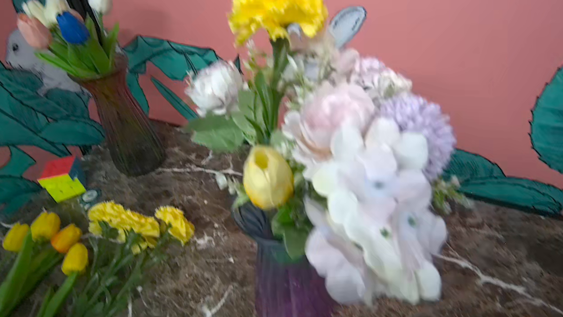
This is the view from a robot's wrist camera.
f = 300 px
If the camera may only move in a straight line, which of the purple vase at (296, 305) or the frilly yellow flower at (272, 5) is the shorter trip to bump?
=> the frilly yellow flower
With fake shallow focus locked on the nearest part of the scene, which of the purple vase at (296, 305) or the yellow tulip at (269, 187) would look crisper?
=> the yellow tulip
